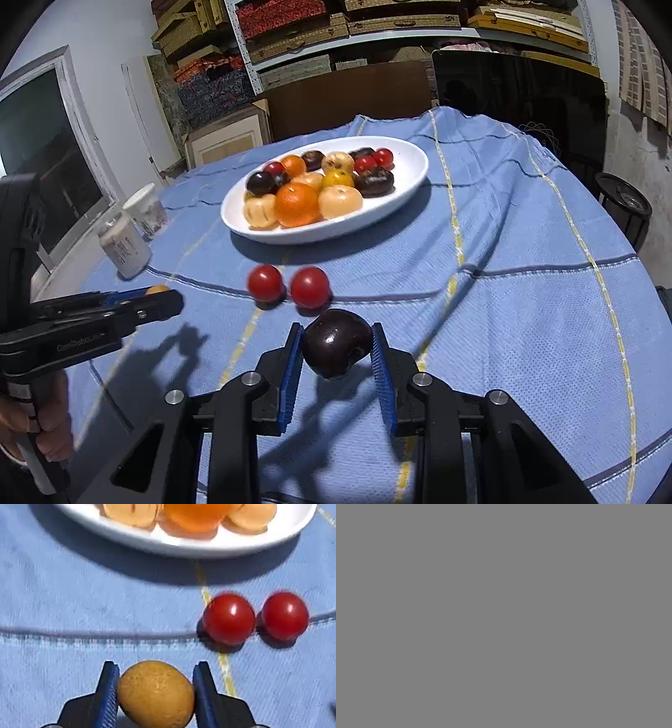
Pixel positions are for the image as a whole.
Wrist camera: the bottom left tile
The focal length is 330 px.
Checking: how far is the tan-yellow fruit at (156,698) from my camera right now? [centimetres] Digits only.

10.2

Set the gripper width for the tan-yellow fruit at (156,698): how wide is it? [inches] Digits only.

1.1

